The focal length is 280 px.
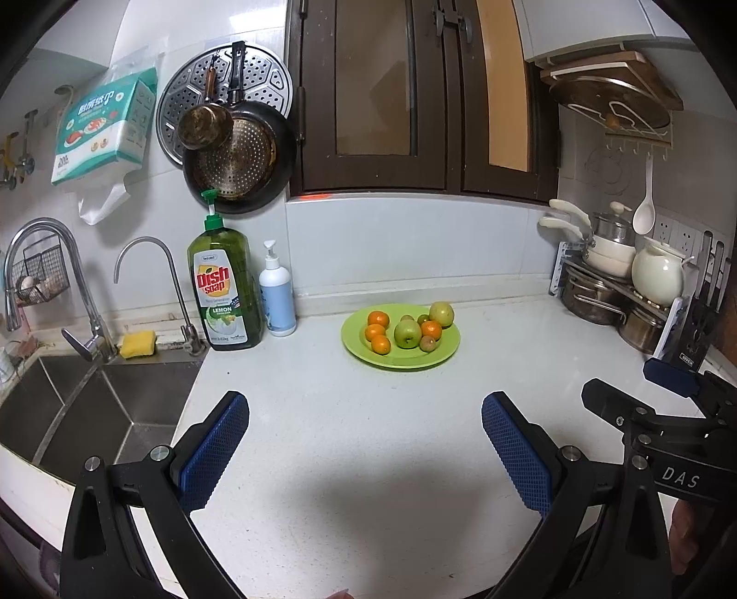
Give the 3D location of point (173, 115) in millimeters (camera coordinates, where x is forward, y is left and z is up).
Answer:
(369, 390, 402)

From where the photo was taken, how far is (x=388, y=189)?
1.996 feet

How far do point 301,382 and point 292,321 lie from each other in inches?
6.19

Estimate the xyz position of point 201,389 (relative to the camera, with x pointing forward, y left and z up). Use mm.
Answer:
(404, 271, -127)

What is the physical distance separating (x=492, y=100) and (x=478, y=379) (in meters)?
0.699

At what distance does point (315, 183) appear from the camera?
57.4cm

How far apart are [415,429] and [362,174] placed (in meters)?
0.527

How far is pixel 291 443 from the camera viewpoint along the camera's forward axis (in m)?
0.325

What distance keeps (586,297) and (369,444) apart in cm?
62.5

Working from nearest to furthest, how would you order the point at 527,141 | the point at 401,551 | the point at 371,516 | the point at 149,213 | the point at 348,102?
1. the point at 401,551
2. the point at 371,516
3. the point at 149,213
4. the point at 348,102
5. the point at 527,141

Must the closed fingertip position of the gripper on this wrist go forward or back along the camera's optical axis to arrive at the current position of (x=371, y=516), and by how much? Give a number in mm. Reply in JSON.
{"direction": "forward", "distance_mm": 107}

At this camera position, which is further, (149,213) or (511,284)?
(511,284)

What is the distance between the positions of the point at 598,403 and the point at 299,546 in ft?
0.918

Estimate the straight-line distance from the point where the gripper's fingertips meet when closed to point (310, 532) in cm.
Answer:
21.2

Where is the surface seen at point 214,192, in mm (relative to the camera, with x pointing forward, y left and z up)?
(402, 256, 205)

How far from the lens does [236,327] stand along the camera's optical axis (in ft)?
1.578

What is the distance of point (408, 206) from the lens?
56.9 cm

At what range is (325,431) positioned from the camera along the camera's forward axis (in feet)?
1.135

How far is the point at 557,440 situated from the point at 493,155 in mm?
676

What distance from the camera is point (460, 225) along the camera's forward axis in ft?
1.992

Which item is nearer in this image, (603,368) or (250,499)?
(250,499)

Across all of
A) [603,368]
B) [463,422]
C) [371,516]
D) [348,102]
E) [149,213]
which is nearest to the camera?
[371,516]

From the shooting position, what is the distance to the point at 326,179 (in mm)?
575

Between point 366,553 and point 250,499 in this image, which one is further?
point 250,499

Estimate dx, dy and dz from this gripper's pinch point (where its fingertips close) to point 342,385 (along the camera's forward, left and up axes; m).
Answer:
(0.296, 0.035, -0.077)

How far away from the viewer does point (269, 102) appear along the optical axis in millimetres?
410

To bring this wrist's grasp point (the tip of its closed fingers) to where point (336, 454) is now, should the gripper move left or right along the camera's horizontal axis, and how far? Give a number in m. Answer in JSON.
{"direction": "left", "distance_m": 0.034}
